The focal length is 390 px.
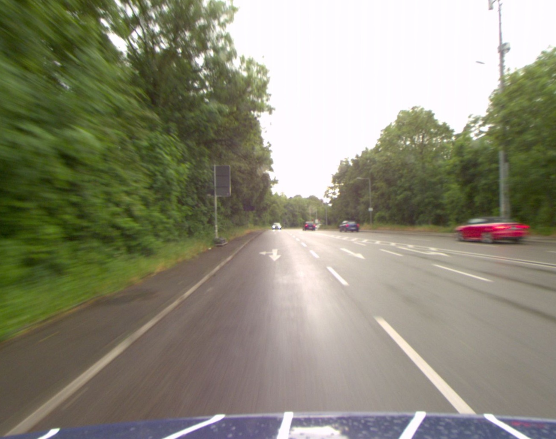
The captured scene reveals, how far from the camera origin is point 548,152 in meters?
23.7

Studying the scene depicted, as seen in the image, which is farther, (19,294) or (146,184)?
(146,184)

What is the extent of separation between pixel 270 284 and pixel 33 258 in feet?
16.5

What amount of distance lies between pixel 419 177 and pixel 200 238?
1103 inches

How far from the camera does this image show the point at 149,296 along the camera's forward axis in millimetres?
8019

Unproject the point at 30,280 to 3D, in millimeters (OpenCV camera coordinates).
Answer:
(-4146, 1021, 6708)

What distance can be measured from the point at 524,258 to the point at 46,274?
13644mm

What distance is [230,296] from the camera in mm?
8272

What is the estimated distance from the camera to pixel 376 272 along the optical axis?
10721 mm

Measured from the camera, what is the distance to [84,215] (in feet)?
28.2

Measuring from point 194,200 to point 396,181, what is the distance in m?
35.7

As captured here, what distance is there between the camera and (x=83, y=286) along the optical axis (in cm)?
735

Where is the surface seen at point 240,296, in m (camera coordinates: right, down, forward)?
(-0.77, 1.62, 8.32)

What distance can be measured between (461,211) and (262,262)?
25.3m

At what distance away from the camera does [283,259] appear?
14.9 meters

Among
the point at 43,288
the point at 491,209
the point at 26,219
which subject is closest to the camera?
the point at 43,288

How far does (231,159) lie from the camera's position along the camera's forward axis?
27.7 meters

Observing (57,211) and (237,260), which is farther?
(237,260)

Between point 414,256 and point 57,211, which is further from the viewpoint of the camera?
point 414,256

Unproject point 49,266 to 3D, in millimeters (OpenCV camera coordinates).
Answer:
(-4001, 826, 6989)

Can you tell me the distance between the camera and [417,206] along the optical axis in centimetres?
4355

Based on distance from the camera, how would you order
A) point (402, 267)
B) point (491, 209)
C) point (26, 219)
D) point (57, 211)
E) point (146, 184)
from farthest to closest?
point (491, 209) > point (146, 184) > point (402, 267) > point (57, 211) > point (26, 219)

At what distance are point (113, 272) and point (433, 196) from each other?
3627cm
